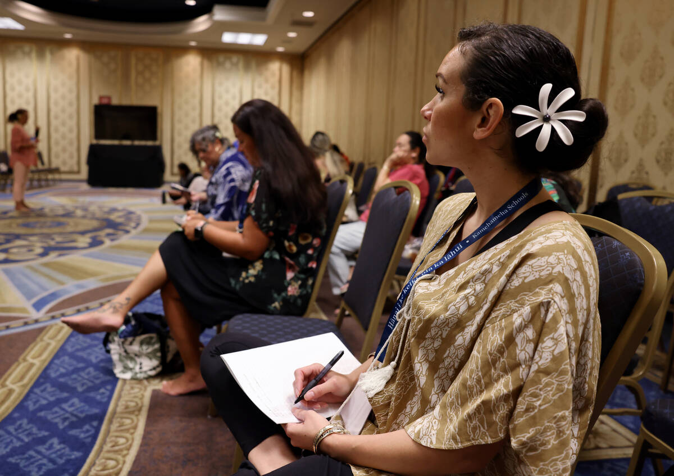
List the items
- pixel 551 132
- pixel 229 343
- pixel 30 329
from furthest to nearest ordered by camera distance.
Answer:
pixel 30 329 > pixel 229 343 > pixel 551 132

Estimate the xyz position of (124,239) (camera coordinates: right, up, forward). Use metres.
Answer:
(-2.24, -0.02, 5.63)

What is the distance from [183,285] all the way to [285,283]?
0.40 metres

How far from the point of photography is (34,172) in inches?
422

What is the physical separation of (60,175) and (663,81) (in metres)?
12.8

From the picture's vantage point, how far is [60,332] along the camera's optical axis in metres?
2.95

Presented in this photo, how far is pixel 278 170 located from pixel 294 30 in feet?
29.3

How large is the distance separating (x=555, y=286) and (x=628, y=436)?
1666 mm

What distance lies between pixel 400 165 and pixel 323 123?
6928mm

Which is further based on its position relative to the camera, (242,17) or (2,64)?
(2,64)

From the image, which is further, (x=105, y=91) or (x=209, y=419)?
(x=105, y=91)

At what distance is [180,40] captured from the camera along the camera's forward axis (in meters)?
12.0

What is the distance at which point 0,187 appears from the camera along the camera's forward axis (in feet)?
34.7

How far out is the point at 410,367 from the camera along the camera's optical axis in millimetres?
898

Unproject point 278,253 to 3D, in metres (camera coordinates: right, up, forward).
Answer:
(-0.23, -0.06, 2.12)

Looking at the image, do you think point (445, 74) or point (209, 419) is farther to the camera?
point (209, 419)

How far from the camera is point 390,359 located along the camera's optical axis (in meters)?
0.94

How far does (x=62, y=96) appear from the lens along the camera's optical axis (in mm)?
12508

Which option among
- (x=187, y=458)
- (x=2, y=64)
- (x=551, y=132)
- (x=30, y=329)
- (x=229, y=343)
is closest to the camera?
(x=551, y=132)

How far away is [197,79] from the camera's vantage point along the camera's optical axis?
42.2ft

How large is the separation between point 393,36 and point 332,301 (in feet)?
13.7

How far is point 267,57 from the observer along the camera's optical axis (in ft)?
42.5

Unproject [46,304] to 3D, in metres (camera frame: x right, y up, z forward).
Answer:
(-1.86, -0.42, 3.41)
